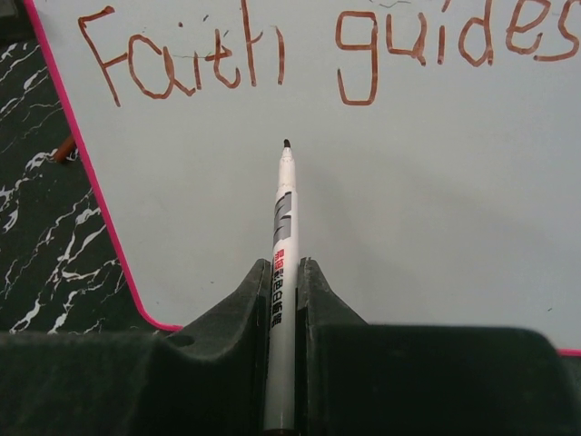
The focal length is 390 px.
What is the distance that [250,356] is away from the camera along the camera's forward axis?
0.078 metres

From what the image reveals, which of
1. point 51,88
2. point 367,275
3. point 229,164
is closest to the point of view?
point 229,164

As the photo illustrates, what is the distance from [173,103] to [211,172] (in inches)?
1.95

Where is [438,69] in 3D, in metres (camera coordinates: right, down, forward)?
(0.082, -0.082, 0.213)

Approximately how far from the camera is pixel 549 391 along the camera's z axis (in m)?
0.030

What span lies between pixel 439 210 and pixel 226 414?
0.725 ft

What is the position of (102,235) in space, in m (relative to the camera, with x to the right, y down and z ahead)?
(-0.199, 0.019, 0.425)

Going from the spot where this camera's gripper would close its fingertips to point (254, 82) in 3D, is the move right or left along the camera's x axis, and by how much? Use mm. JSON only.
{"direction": "left", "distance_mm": 20}

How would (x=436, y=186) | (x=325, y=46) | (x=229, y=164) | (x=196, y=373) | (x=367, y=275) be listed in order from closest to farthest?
1. (x=196, y=373)
2. (x=325, y=46)
3. (x=436, y=186)
4. (x=229, y=164)
5. (x=367, y=275)

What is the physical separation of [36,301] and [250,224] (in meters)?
0.276

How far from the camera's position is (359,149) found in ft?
0.791

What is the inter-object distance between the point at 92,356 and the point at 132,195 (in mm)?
278

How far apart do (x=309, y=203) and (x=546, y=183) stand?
14.8 centimetres

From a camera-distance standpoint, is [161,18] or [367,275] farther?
[367,275]

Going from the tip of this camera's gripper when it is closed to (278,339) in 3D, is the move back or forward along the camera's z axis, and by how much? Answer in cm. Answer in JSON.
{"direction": "back", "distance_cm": 4.1}

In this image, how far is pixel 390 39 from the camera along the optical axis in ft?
0.693

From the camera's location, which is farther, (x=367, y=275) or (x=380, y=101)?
(x=367, y=275)

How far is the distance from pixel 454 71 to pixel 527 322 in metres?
0.191

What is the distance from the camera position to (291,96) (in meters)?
0.235

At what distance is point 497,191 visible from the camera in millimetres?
238

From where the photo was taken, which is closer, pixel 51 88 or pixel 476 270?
pixel 476 270

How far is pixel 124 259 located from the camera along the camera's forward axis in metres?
0.323

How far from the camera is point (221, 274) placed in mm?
314

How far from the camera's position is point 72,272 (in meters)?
0.416

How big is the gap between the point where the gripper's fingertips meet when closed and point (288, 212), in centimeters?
2.3

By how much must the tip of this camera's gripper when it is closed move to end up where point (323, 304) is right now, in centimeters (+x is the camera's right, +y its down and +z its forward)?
(0.9, 0.2, -5.3)

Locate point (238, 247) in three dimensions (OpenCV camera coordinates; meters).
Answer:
(-0.039, 0.022, 0.297)
